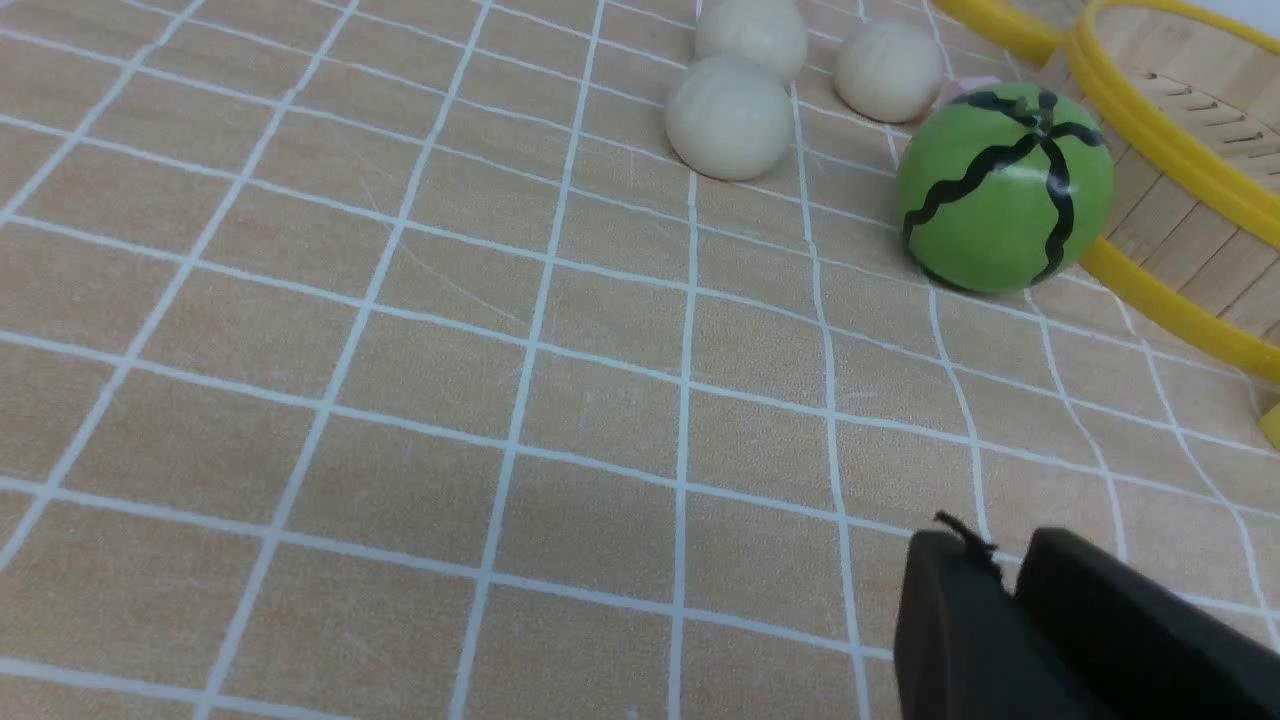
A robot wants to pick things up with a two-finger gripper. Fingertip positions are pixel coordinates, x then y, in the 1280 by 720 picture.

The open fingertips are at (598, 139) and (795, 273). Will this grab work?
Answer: No

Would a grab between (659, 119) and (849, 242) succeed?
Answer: No

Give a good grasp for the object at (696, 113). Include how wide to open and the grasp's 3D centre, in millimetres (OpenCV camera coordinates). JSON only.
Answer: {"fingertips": [[636, 103], [803, 174]], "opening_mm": 72, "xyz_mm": [30, -92, 359]}

